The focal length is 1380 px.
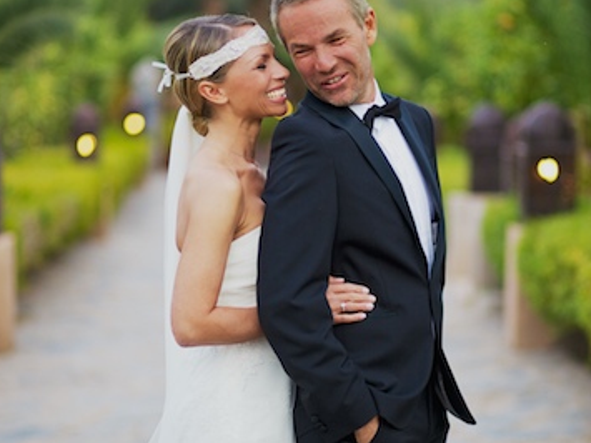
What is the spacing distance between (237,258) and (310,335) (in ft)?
1.22

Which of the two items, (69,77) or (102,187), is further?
(69,77)

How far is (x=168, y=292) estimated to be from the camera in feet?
11.7

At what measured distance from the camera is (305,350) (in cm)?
306

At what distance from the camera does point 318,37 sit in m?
3.23

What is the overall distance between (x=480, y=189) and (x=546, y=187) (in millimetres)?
2722

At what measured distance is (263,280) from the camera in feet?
10.2

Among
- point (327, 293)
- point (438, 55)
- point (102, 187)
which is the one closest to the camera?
point (327, 293)

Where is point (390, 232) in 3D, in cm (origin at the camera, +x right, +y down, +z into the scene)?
(22, 3, 319)

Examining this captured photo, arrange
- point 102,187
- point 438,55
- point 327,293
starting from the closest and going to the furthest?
point 327,293 → point 102,187 → point 438,55

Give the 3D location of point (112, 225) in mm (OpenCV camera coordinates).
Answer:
(-2442, 56, 18385)

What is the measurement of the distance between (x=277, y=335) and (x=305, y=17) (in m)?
0.75

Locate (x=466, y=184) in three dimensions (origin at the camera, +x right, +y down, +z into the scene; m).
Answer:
(1.74, -0.38, 13.96)

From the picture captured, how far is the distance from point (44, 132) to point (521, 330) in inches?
444

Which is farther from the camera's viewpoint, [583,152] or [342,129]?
[583,152]

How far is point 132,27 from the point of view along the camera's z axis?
1232 inches

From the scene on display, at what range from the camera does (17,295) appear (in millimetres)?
12088

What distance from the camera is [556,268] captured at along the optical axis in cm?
850

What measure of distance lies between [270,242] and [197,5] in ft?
140

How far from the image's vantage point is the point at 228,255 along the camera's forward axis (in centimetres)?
333

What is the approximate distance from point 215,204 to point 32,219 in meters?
8.43

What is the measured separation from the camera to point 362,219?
317 centimetres
